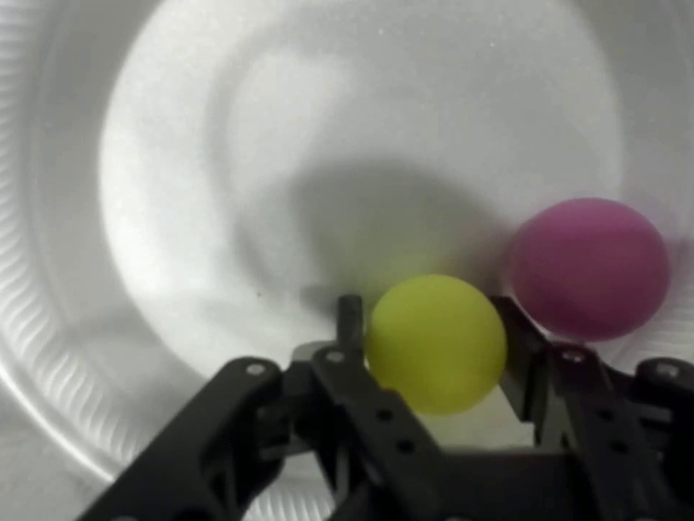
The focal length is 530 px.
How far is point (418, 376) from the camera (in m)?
0.146
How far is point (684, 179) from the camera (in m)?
0.162
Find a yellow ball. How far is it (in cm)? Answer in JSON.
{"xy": [436, 348], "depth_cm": 14.6}
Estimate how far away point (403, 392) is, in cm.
14.6
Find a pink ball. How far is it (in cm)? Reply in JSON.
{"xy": [589, 270], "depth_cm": 14.8}
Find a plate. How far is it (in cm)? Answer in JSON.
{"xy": [170, 217], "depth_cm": 15.6}
